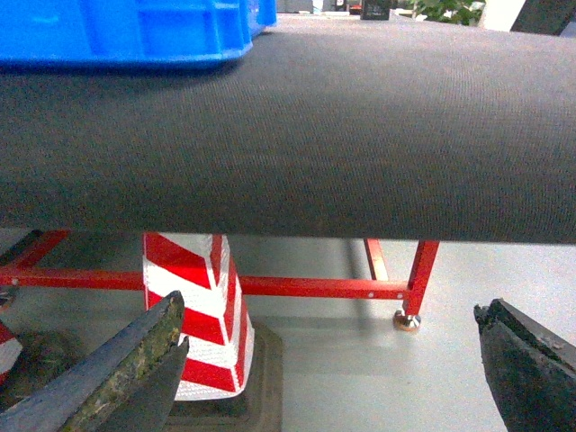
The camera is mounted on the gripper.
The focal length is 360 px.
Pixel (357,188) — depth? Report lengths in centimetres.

17.4

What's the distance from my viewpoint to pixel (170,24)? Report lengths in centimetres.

17.6

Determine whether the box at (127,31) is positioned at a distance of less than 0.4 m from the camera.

Yes

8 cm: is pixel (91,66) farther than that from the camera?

Yes

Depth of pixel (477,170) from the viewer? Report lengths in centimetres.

17.3

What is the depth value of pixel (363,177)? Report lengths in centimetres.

17.3

